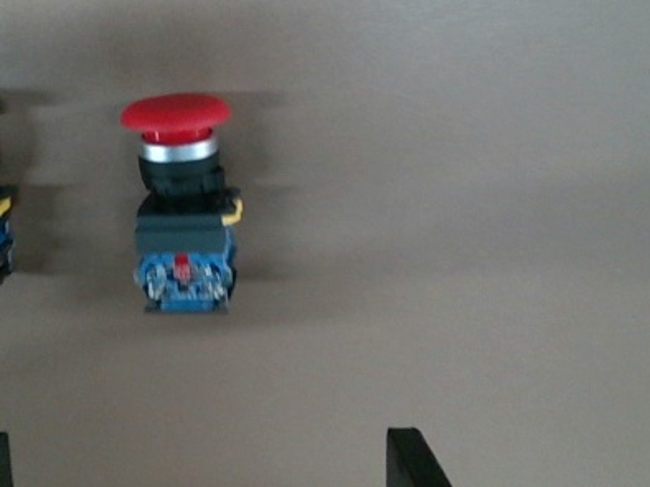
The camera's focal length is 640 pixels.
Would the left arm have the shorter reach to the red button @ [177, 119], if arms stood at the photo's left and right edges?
Yes.
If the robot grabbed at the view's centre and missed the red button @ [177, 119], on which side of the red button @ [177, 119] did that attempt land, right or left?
Right.
